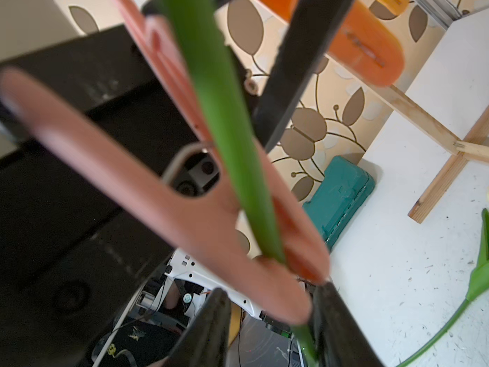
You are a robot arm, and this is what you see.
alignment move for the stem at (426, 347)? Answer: 0.214 meters right, then 0.260 meters down
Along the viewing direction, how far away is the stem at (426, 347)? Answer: 0.318 meters
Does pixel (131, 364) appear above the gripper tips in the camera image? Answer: no
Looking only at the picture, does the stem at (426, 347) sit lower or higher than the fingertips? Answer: lower
